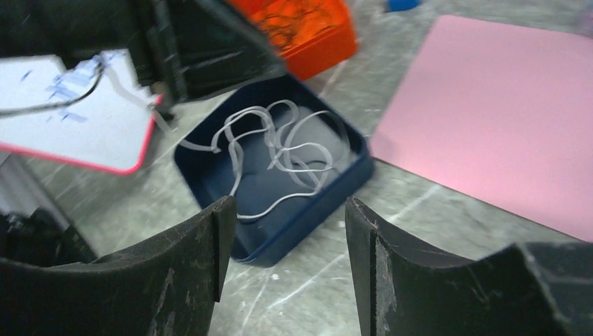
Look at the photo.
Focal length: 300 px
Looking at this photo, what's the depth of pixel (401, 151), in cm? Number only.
34.0
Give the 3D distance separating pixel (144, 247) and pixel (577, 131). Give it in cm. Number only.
37.9
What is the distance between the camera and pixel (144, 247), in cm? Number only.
8.4
